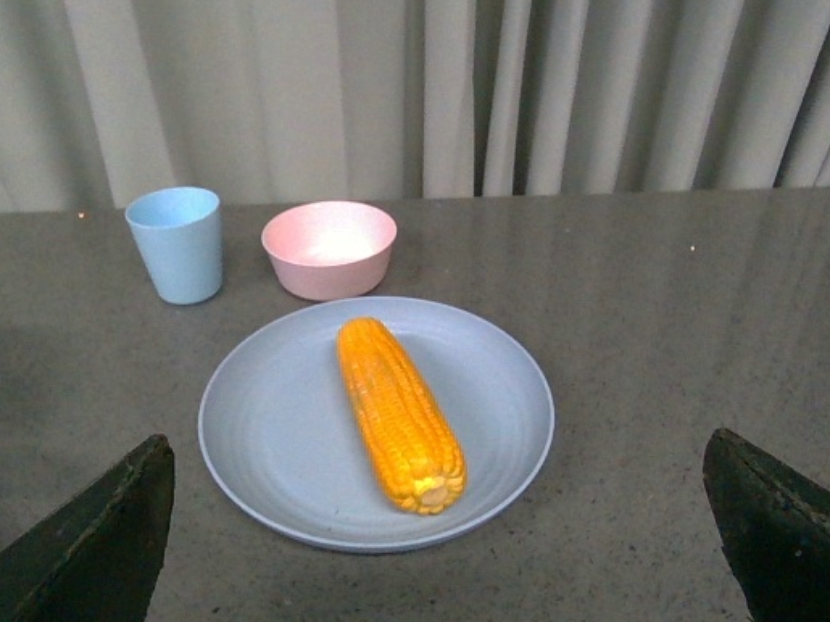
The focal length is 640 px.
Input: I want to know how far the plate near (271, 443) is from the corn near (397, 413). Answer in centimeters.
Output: 9.3
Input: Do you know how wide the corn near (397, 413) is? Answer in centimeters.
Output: 4.9
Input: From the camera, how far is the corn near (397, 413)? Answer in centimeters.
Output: 36.9
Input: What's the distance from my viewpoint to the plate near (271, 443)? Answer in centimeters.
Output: 40.9
